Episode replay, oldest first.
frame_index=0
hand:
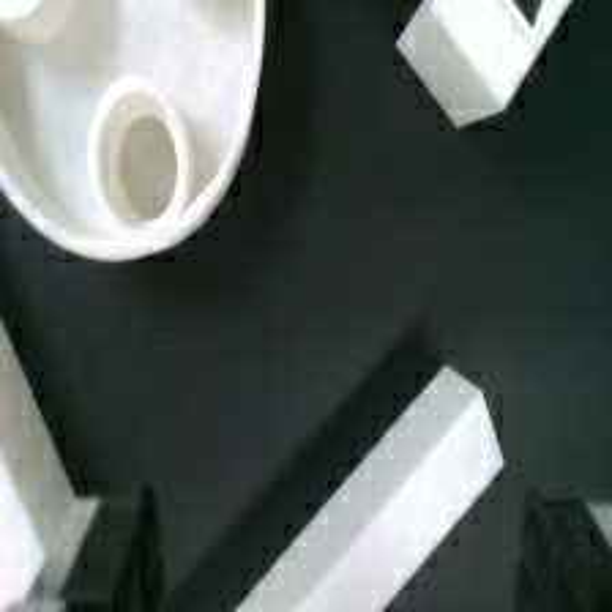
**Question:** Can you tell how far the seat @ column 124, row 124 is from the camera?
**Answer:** about 0.153 m

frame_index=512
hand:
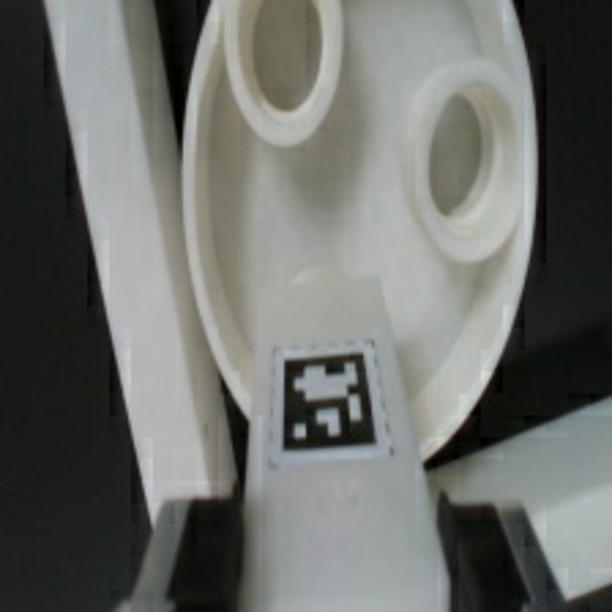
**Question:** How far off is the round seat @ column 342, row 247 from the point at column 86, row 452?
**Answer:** about 0.109 m

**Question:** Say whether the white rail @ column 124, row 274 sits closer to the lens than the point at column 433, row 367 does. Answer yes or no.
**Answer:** yes

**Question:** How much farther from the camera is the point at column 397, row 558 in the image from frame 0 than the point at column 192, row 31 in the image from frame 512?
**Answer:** 0.023 m

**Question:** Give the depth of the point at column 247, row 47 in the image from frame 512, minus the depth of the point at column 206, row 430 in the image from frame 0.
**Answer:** -0.048 m

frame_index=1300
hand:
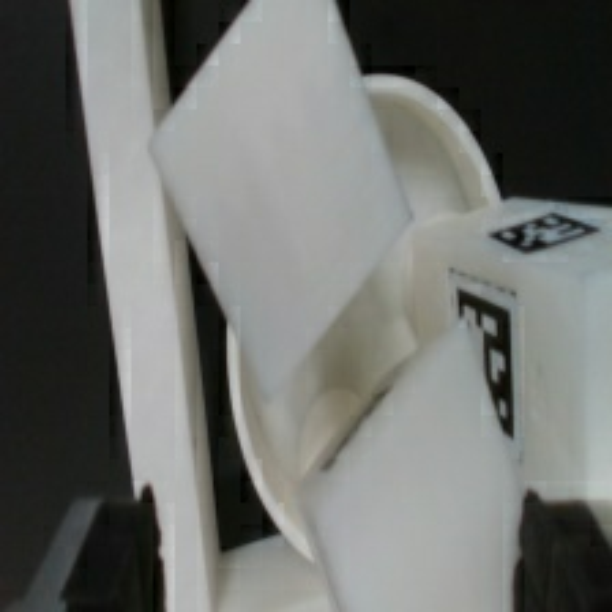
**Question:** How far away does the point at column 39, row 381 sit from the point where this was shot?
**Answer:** about 0.165 m

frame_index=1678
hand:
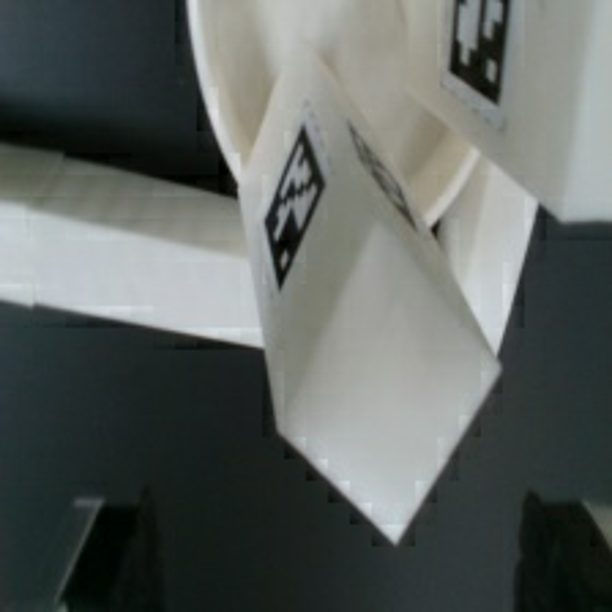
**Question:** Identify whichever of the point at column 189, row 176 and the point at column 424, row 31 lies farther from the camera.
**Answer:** the point at column 189, row 176

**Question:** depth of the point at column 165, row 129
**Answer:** about 0.166 m

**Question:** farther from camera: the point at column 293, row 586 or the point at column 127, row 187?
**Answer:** the point at column 293, row 586

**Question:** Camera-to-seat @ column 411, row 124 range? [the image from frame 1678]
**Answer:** about 0.162 m

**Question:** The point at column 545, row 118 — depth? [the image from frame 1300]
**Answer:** about 0.175 m

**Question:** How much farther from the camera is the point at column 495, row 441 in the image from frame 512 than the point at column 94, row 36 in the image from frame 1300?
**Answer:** 0.042 m

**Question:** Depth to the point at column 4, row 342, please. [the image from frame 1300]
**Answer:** about 0.162 m

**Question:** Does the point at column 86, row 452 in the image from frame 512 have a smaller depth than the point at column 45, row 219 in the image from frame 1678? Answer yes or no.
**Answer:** no

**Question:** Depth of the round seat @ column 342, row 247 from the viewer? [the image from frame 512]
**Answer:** about 0.153 m

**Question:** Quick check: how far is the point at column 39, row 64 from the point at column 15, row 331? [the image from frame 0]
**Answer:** about 0.060 m

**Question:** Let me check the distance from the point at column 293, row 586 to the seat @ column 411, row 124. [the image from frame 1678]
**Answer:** about 0.157 m

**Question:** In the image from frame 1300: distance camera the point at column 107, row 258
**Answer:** about 0.132 m

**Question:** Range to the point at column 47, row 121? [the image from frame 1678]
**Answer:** about 0.162 m

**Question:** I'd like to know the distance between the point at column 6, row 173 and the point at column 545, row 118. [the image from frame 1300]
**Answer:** about 0.205 m

